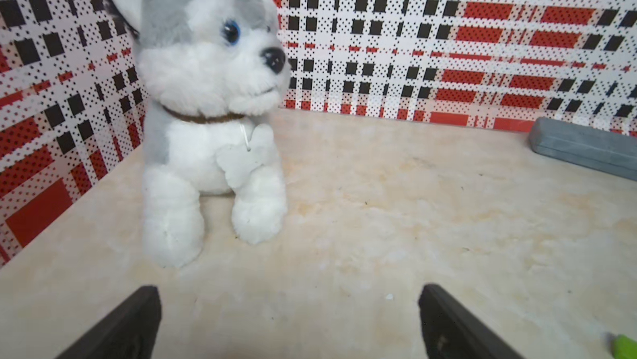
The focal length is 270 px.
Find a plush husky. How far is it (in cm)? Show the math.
Location: (206, 95)
Edges: (148, 95), (290, 70)
Span in the image = sqrt((290 - 148)^2 + (95 - 70)^2) = 144 px
Actual span ≈ 9.9 cm
Depth = focal length * actual span / span in the image = 270 * 9.9 / 144 = 18.6 cm
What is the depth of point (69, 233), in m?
0.26
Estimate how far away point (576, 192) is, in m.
0.33
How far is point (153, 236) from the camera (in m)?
0.23
